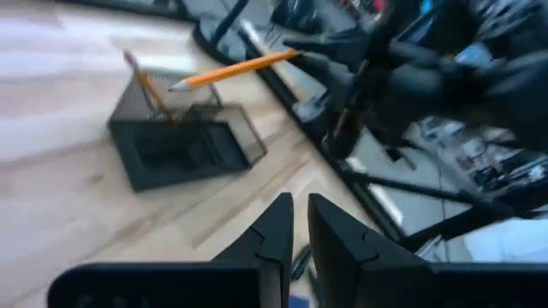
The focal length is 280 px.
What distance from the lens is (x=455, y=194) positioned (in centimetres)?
58.1

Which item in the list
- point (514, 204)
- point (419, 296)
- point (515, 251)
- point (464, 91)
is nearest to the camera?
point (419, 296)

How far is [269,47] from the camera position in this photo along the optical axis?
845mm

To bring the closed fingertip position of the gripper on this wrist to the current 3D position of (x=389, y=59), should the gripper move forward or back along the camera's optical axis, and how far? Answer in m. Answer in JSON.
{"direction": "forward", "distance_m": 0.131}

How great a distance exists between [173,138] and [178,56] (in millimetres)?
214

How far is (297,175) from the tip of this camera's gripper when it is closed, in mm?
464

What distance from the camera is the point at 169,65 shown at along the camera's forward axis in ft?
1.62

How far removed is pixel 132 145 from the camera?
13.74 inches

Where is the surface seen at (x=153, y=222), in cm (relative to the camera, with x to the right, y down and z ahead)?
(-14.1, 7.6, 31.7)

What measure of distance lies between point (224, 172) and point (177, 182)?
85 mm

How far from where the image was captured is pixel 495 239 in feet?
10.96

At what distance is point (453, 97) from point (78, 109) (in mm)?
399

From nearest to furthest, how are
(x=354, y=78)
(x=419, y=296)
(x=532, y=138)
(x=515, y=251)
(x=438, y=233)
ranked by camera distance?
(x=419, y=296) < (x=532, y=138) < (x=354, y=78) < (x=438, y=233) < (x=515, y=251)

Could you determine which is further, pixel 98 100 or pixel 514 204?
pixel 514 204

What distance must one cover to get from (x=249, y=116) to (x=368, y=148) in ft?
1.85

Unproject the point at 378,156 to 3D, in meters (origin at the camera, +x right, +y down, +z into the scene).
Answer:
(0.375, -0.001, 1.014)

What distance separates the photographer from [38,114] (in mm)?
299

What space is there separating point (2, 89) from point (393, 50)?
0.39m

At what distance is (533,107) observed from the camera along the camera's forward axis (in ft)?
0.58

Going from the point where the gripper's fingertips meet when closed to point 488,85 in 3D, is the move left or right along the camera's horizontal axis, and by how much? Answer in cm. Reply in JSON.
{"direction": "right", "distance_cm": 14.5}

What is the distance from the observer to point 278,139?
60.1 cm

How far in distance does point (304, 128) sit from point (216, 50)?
0.28 m

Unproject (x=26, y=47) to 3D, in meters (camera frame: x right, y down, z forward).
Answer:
(-0.302, -0.132, 0.331)

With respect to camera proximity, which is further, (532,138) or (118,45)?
(118,45)

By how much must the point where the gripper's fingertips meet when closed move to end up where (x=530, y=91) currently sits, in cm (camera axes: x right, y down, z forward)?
(15.2, -6.0, 6.6)

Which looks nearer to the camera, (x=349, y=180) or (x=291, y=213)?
(x=291, y=213)

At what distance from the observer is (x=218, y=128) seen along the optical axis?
0.48 m
